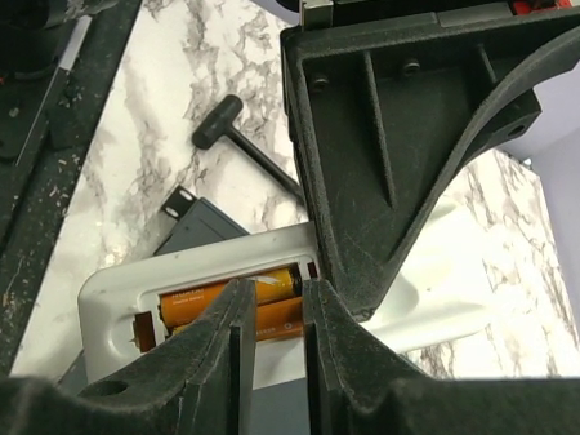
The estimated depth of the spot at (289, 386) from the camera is 0.385 m.
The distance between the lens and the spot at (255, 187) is 0.509 m.
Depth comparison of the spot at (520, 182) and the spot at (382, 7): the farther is the spot at (520, 182).
